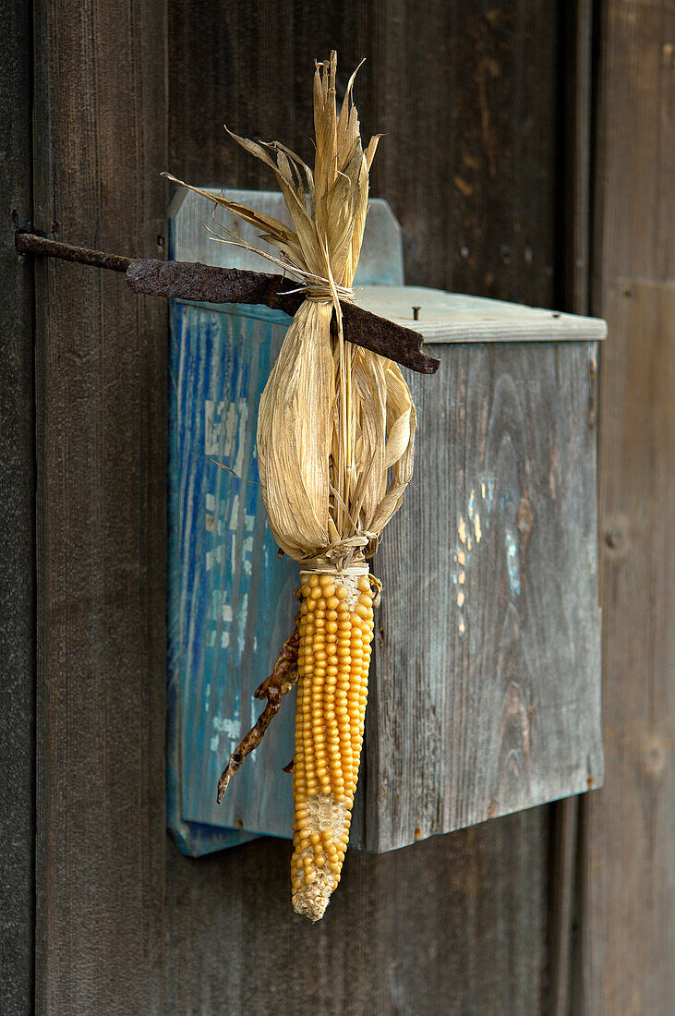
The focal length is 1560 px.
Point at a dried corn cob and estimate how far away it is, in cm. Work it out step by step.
Location: (324, 474)
Endpoints: (318, 918), (330, 59)
Size in pixels = sqrt((330 - 318)^2 + (918 - 59)^2) = 859 px
True size ≈ 44.1 cm
Depth = focal length * true size / size in pixels = 1560 * 44.1 / 859 = 80.1 cm
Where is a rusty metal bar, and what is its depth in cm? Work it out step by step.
Location: (239, 294)
Endpoints: (18, 233), (438, 361)
Size in pixels = sqrt((438 - 18)^2 + (361 - 233)^2) = 439 px
True size ≈ 22.7 cm
Depth = focal length * true size / size in pixels = 1560 * 22.7 / 439 = 80.7 cm
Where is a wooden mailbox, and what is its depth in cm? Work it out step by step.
Location: (431, 562)
Endpoints: (376, 201), (411, 841)
Size in pixels = sqrt((411 - 376)^2 + (841 - 201)^2) = 641 px
True size ≈ 38.1 cm
Depth = focal length * true size / size in pixels = 1560 * 38.1 / 641 = 92.7 cm
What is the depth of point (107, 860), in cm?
94.0
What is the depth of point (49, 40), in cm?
87.7
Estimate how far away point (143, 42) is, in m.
0.924
